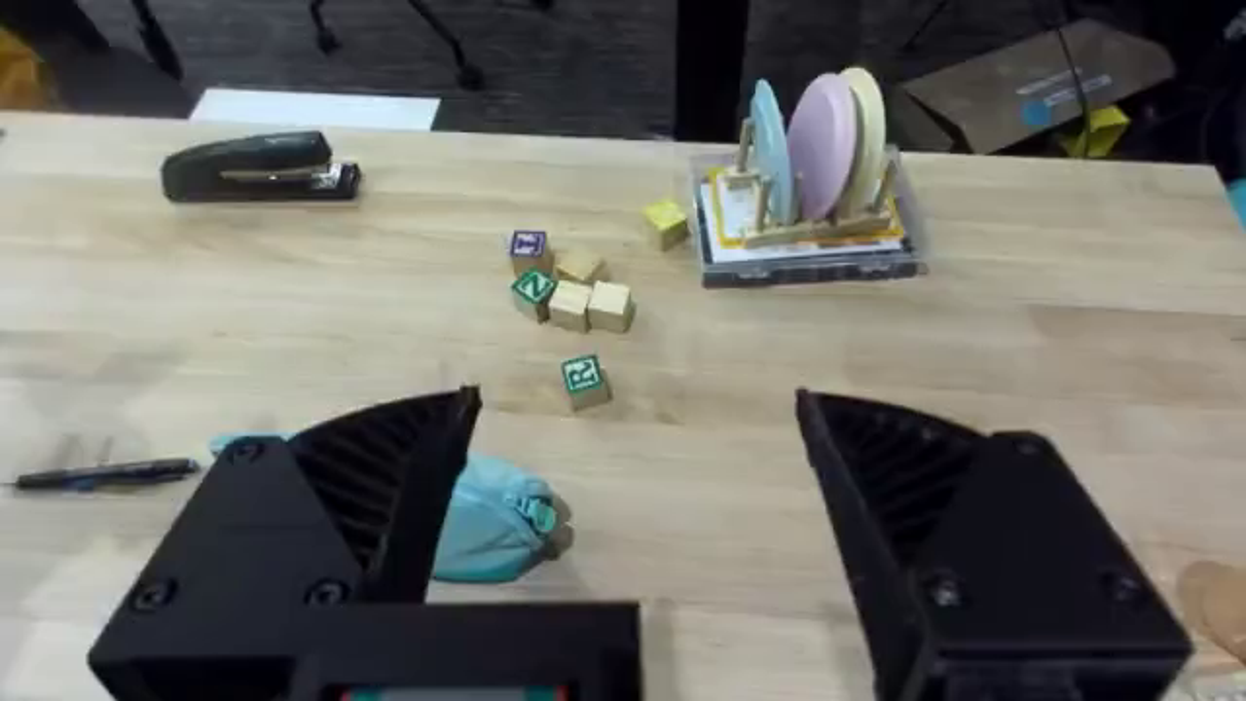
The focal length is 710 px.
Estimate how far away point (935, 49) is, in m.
2.116
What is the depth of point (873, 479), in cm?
13.7
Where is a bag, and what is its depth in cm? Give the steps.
Location: (487, 526)
Opposite edges: (486, 581), (519, 467)
Apparent size = √((519 - 486)² + (581 - 467)²) = 119 px
Real size ≈ 8.1 cm
Distance from the camera = focal length · real size / apparent size = 710 · 8.1 / 119 = 48.3 cm
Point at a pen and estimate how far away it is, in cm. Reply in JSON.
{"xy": [108, 474], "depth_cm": 54.3}
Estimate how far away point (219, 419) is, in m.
0.572
